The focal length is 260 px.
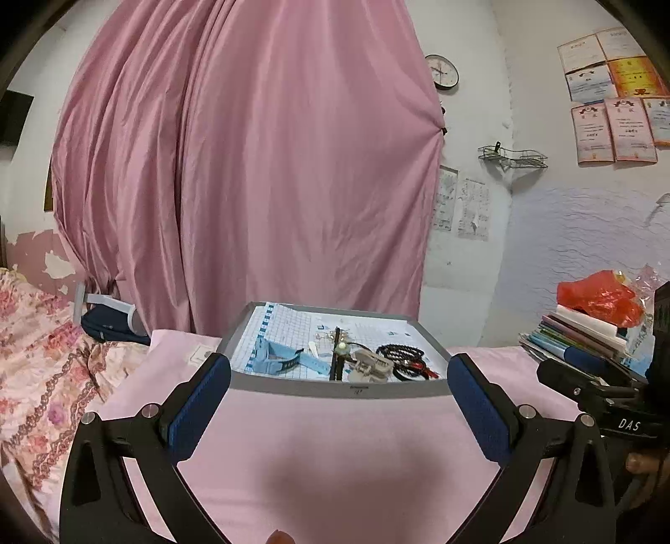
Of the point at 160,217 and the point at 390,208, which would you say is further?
the point at 390,208

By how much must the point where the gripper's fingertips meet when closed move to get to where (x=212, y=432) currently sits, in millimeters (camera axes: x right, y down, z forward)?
(-129, 121, 81)

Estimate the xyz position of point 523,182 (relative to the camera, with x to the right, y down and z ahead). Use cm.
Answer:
(91.1, -48.6, 93.7)

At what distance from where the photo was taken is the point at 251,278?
0.914 m

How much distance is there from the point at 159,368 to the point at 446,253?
42.88 inches

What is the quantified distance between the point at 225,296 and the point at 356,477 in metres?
0.840

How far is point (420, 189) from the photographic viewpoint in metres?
0.885

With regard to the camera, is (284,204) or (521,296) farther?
(521,296)

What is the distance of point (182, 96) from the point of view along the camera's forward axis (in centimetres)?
61.5

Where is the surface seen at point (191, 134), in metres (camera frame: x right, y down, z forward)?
(-0.478, -0.492, 0.652)

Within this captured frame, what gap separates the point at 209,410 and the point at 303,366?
29.7cm

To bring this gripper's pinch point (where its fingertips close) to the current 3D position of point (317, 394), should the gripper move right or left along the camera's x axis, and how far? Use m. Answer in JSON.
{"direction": "left", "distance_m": 0.023}

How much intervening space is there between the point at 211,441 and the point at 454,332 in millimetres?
1196

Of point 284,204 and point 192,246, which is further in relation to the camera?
point 284,204

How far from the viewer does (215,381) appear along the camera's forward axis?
3.51 inches

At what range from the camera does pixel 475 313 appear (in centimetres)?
115.3

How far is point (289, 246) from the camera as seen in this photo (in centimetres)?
89.3

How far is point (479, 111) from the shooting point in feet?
2.944

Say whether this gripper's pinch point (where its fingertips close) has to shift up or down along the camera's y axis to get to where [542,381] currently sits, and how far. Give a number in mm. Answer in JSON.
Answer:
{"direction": "down", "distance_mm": 34}

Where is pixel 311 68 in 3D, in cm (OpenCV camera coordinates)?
(-9.0, -78.0, 69.5)

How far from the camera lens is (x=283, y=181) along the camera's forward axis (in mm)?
829

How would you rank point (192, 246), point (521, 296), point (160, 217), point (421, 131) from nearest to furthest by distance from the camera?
1. point (160, 217)
2. point (192, 246)
3. point (421, 131)
4. point (521, 296)

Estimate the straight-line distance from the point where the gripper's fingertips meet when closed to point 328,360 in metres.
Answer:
0.276

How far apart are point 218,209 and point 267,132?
1.069ft

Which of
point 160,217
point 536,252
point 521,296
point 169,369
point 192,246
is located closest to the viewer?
point 169,369

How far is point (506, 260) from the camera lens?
1.069 meters

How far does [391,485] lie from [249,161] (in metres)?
0.959
